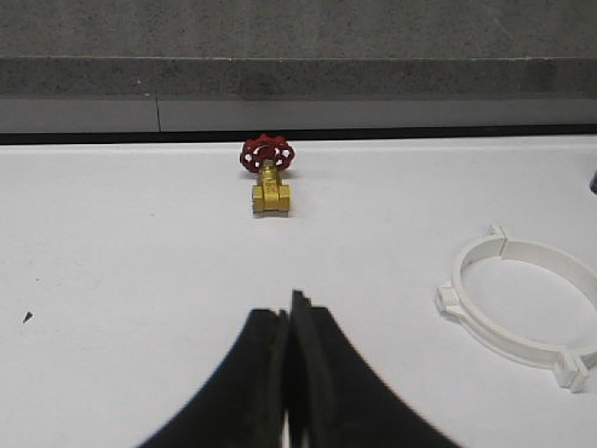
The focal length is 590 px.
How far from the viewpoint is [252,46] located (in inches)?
22.79

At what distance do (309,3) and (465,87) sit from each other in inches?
8.05

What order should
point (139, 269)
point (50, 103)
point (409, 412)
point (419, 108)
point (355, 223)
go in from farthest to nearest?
point (419, 108) > point (50, 103) > point (355, 223) > point (139, 269) > point (409, 412)

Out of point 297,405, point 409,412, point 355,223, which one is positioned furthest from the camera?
point 355,223

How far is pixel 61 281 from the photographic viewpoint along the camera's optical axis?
46.3 cm

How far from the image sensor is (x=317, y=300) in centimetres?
46.5

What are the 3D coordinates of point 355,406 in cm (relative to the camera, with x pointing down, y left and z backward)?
(2.5, -0.8, -8.2)

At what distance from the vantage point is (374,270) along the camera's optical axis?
1.616ft

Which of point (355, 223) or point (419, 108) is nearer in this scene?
point (355, 223)

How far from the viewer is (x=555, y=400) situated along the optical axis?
0.407 m

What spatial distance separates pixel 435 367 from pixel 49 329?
0.276m

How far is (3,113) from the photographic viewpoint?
1.918 feet

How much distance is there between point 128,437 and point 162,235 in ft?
0.611

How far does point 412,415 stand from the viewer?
81mm

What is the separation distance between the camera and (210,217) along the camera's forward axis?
1.741 feet

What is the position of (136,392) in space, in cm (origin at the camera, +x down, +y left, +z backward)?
(11.1, 10.7, -39.2)

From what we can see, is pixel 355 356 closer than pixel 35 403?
Yes

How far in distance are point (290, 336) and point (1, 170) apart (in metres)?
0.534

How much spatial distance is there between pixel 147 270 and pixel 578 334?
33.4 centimetres

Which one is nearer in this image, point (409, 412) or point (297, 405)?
point (409, 412)

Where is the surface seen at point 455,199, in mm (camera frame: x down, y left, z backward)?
(-24, -149, -568)

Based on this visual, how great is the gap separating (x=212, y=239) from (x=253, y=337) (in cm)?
40.6

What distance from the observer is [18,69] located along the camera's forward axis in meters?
0.544
